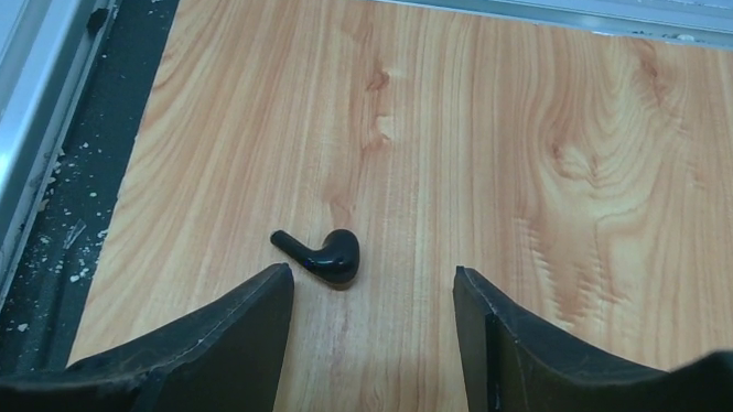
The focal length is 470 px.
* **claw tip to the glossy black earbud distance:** 1.7cm
